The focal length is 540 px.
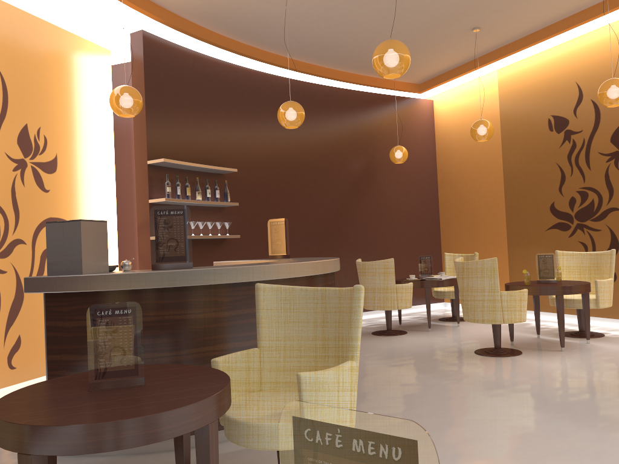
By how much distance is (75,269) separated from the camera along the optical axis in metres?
3.31

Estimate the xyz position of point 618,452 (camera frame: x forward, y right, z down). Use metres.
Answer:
(2.93, 1.69, 1.21)

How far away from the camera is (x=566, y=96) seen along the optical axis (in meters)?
7.42

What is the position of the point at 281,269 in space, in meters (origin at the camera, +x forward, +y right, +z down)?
(3.59, -0.18, 0.25)

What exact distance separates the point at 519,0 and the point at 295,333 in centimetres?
540

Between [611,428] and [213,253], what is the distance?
4.89m

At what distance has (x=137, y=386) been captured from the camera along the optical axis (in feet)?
6.96

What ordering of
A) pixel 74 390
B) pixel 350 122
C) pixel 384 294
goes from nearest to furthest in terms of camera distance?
1. pixel 74 390
2. pixel 384 294
3. pixel 350 122

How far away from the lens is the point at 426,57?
8.14 meters

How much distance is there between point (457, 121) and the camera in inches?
365

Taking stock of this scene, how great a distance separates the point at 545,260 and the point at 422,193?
3765 millimetres

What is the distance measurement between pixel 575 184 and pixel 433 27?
2.88 meters

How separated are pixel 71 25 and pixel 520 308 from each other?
581cm

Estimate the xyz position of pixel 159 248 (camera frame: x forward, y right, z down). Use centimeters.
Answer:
(346, -97, 10)

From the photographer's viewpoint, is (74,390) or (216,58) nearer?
(74,390)

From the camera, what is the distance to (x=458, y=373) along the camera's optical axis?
15.9 feet

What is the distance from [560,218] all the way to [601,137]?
121cm

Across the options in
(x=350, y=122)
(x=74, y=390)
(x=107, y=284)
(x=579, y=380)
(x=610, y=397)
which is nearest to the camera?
(x=74, y=390)

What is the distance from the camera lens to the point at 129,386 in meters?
2.13

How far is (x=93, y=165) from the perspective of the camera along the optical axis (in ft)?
20.9

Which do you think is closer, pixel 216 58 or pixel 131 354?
pixel 131 354

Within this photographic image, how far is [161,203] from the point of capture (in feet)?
20.6

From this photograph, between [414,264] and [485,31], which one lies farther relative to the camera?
[414,264]
